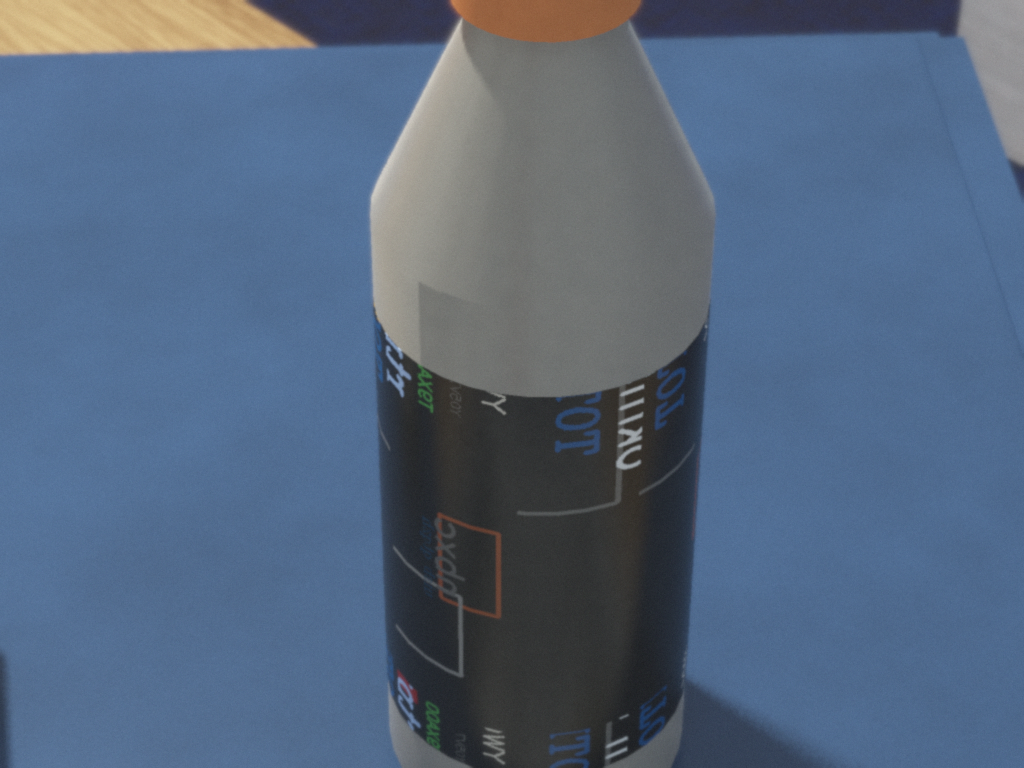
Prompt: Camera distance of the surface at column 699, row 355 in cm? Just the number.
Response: 42.6

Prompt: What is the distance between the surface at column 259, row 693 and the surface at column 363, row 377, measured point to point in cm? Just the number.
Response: 10.0

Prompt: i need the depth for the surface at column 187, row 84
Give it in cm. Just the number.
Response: 67.5

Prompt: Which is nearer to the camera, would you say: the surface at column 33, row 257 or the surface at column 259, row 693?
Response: surface at column 259, row 693

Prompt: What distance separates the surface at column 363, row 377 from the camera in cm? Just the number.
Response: 57.9

